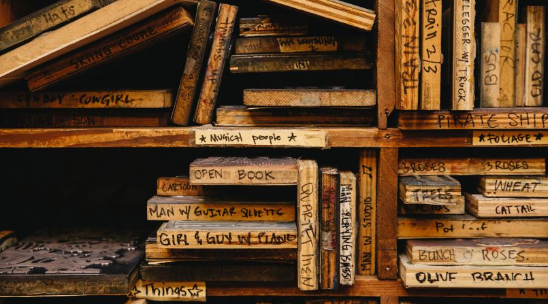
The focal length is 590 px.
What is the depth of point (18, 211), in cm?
86.5
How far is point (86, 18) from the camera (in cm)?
62.4
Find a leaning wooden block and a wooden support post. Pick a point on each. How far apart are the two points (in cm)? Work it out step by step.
Leaning wooden block: at (109, 47), depth ≈ 66.3 cm
Wooden support post: at (387, 214), depth ≈ 66.7 cm
Difference across the image ≈ 36.3 cm
Depth difference = 66.7 - 66.3 = 0.4 cm
Total distance = √(difference across the image² + depth difference²) = √(36.3² + 0.4²) = 36.3 cm
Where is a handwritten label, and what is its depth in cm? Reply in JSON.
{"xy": [261, 137], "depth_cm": 65.1}
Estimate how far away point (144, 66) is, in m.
0.779
